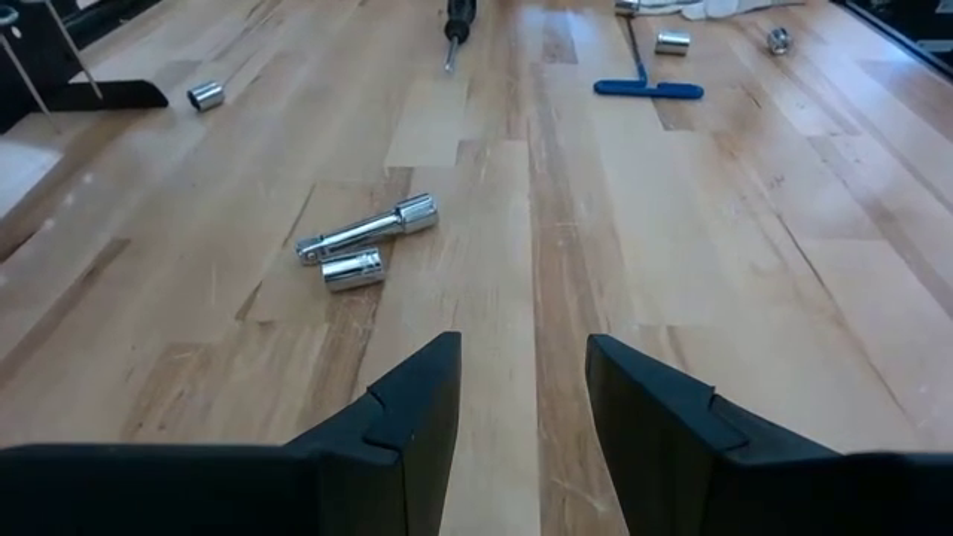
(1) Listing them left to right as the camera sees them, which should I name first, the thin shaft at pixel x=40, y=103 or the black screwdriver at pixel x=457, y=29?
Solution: the thin shaft
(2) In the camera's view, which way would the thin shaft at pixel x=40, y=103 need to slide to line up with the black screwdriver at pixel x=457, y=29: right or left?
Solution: right
